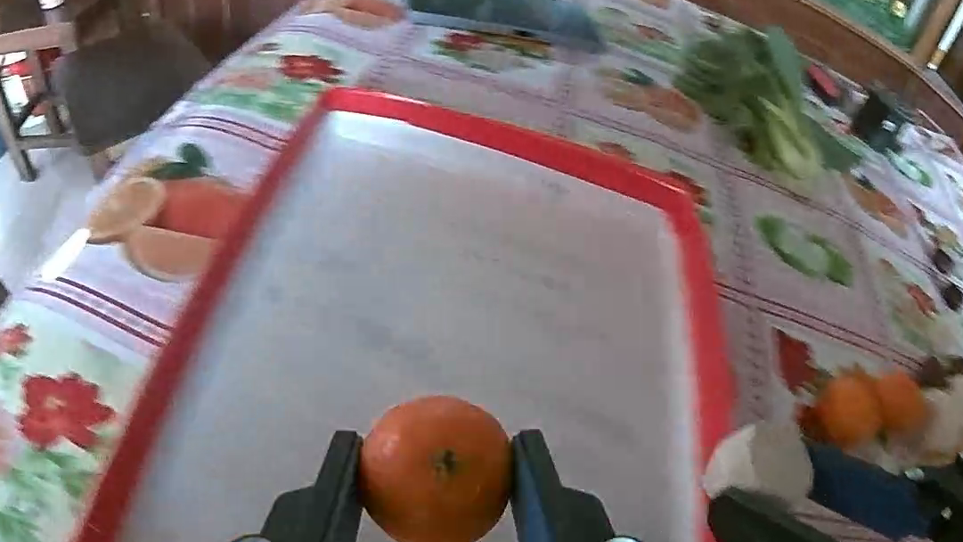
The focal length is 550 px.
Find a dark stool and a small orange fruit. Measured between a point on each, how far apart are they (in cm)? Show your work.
Dark stool: pixel (112, 86), depth ≈ 77.2 cm
Small orange fruit: pixel (434, 472), depth ≈ 10.1 cm
Difference in the image plane ≈ 68.8 cm
Depth difference = 77.2 - 10.1 = 67.1 cm
Straight-line distance = √(difference in the image plane² + depth difference²) = √(68.8² + 67.1²) = 96.1 cm
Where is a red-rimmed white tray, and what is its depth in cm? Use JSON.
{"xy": [414, 248], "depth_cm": 24.4}
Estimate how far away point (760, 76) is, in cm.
34.5
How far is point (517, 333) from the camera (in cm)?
22.6
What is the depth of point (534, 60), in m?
0.375
